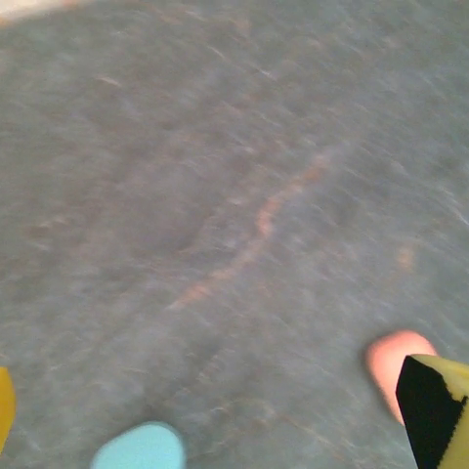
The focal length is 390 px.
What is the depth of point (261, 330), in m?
0.284
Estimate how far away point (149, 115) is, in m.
0.339
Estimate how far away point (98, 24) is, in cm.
37.0
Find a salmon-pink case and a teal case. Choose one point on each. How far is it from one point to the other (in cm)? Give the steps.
Salmon-pink case: at (394, 357), depth ≈ 26.4 cm
Teal case: at (140, 448), depth ≈ 24.2 cm
Difference in the image plane ≈ 18.0 cm
Depth difference = 26.4 − 24.2 = 2.2 cm
Straight-line distance = √(difference in the image plane² + depth difference²) = √(18.0² + 2.2²) = 18.1 cm
